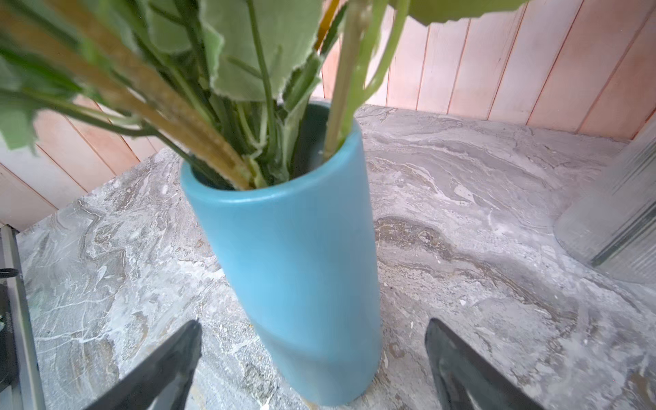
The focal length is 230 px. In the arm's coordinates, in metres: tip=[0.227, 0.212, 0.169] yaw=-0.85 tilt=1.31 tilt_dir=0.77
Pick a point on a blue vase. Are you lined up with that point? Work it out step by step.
Blue vase: pixel (290, 234)
Going straight down, the gripper lands at: (325, 366)
Offset right in the picture ≈ 0.003 m
Offset up in the picture ≈ 0.011 m
Picture right, in the arm's axes = (cos(yaw), sin(yaw)) = (cos(-0.85), sin(-0.85)) = (0.660, -0.751)
Picture up, in the arm's axes = (-sin(yaw), cos(yaw)) = (0.751, 0.660)
Move = offset right × picture right + offset up × picture up = 0.003 × (0.660, -0.751) + 0.011 × (0.751, 0.660) = (0.010, 0.005) m
Goal = tip + move = (0.227, 0.212) + (0.010, 0.005) = (0.237, 0.217) m
Length of the move = √(0.010² + 0.005²) = 0.011 m
Lined up (within 0.02 m)? 0.011 < 0.02, so yes
